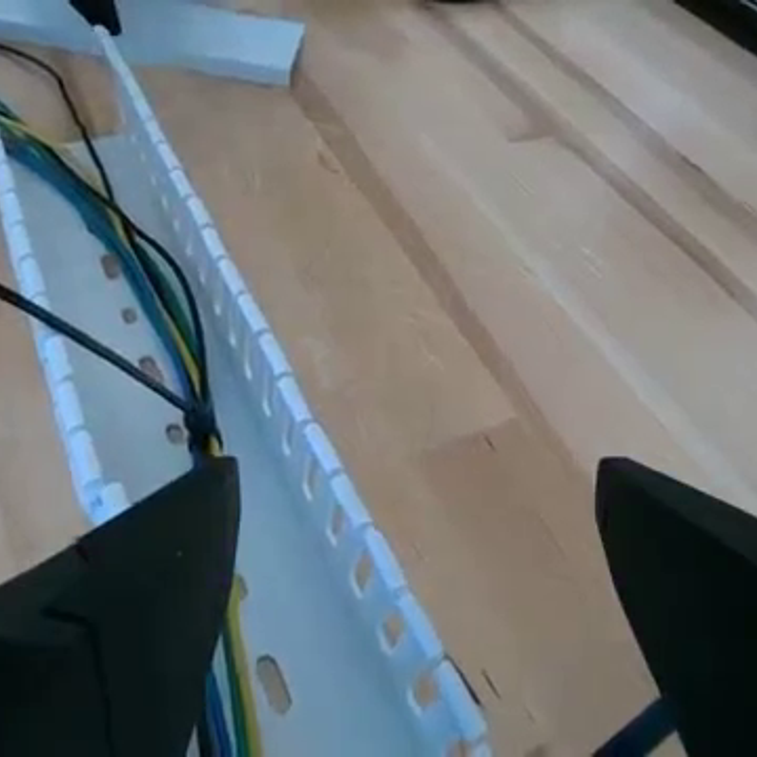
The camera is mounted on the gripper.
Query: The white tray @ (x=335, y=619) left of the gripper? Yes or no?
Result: yes
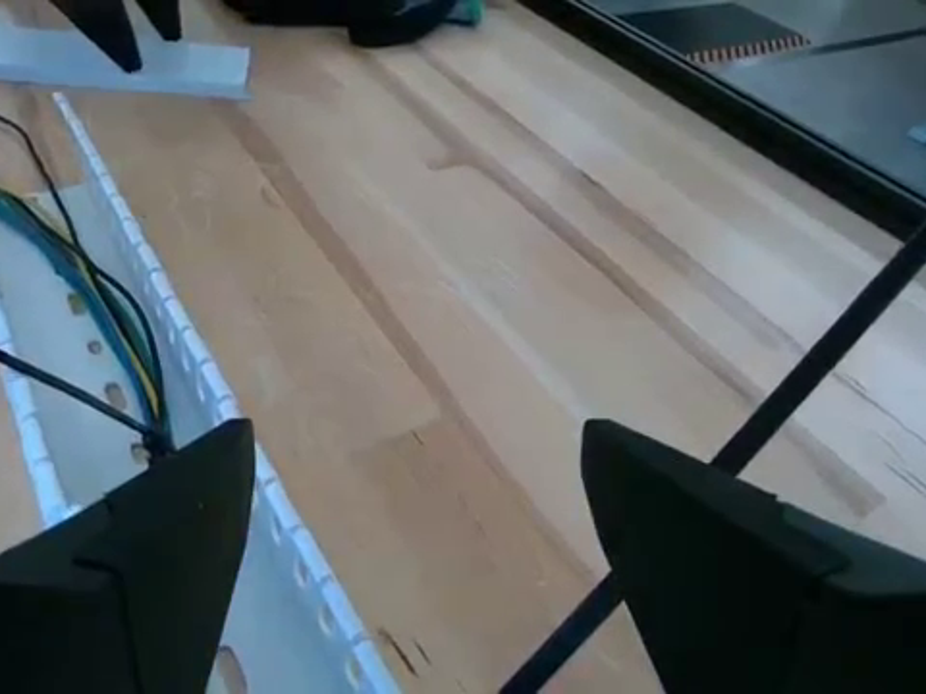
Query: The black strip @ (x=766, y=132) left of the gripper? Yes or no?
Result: no
